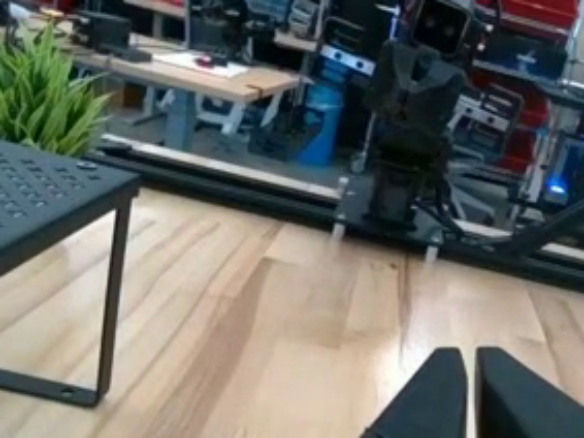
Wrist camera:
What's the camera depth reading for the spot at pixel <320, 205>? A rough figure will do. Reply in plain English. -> The spot at pixel <320, 205> lies at roughly 82 centimetres from the camera.
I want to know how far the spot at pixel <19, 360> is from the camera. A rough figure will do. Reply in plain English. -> The distance from the camera to the spot at pixel <19, 360> comes out to 43 centimetres.
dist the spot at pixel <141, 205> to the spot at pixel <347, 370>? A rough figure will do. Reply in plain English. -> Straight-line distance, the spot at pixel <141, 205> to the spot at pixel <347, 370>: 34 centimetres.
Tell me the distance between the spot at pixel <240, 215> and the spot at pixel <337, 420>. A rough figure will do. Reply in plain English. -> A straight line from the spot at pixel <240, 215> to the spot at pixel <337, 420> would be 37 centimetres long.
